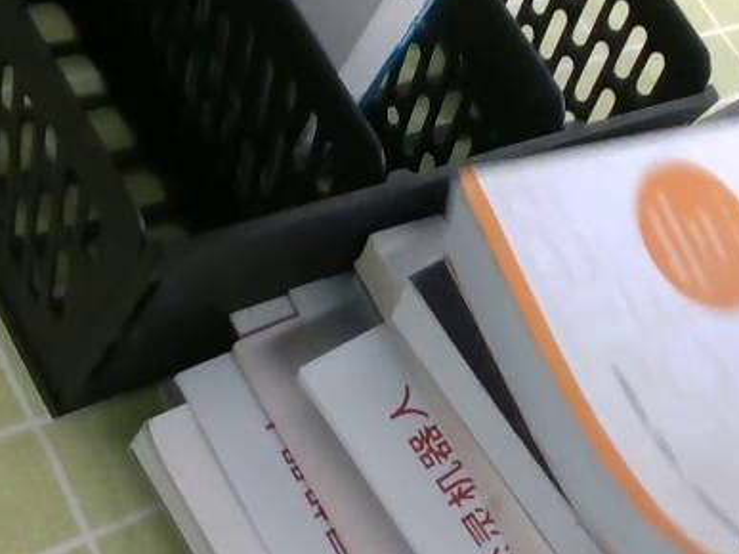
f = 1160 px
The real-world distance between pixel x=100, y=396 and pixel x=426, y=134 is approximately 170 mm.
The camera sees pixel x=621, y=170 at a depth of 350 mm.
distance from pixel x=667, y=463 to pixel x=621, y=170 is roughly 93 mm
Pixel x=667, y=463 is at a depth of 304 mm.
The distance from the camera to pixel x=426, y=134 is 468 mm.
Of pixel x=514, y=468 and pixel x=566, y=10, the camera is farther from pixel x=566, y=10.
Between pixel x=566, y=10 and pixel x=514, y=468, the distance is 247 mm.
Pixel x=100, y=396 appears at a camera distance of 384 mm.
